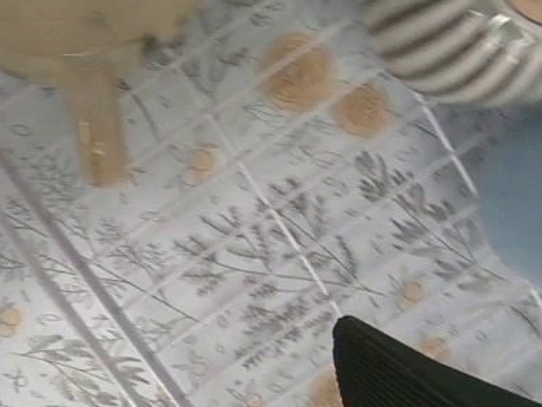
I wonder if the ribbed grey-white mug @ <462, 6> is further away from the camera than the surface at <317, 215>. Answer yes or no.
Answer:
no
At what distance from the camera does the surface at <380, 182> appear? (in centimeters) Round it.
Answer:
about 34 cm
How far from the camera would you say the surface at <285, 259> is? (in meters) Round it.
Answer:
about 0.33 m
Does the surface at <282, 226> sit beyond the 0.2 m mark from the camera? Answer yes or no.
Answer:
yes
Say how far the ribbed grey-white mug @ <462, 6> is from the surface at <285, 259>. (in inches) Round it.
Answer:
about 6 in
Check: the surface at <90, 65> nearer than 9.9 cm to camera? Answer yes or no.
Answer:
no
